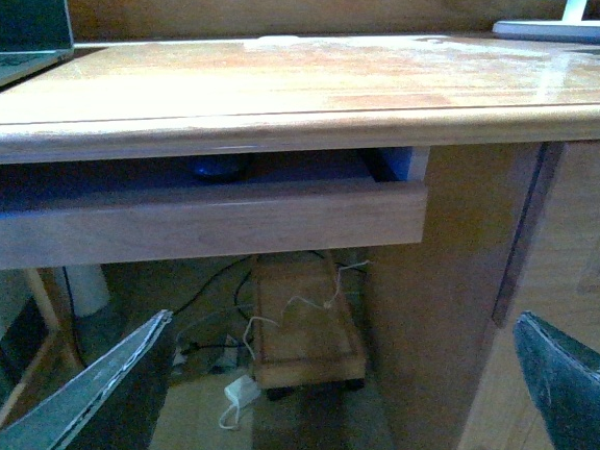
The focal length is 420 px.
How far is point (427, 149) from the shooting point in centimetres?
30.8

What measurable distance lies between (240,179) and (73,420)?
264 millimetres

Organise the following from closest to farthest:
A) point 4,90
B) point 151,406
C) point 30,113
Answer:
point 151,406 → point 30,113 → point 4,90

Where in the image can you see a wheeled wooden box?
(302, 333)

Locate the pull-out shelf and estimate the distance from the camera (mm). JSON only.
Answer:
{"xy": [193, 224], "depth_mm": 305}

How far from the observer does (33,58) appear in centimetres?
44.3

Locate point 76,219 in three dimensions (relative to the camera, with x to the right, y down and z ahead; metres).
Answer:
(-0.159, -0.004, 0.297)

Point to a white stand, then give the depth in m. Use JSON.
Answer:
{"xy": [568, 26], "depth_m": 0.619}

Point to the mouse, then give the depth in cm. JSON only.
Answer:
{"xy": [221, 167], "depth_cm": 30.7}

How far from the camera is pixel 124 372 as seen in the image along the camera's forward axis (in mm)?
76

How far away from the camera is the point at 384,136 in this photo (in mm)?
282

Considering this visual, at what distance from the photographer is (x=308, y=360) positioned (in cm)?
98.7

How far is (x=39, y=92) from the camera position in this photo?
344mm

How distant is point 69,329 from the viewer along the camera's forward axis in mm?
1135

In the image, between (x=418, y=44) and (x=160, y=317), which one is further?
(x=418, y=44)

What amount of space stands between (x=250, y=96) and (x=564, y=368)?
0.282 m

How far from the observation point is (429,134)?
283 millimetres

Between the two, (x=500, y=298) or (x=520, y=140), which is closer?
(x=520, y=140)

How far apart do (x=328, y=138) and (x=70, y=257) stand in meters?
0.210

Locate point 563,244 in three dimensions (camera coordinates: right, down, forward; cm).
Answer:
(22.9, 1.7, 35.3)

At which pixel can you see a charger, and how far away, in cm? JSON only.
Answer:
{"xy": [240, 391], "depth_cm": 103.8}

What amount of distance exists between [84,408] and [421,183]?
0.289 meters
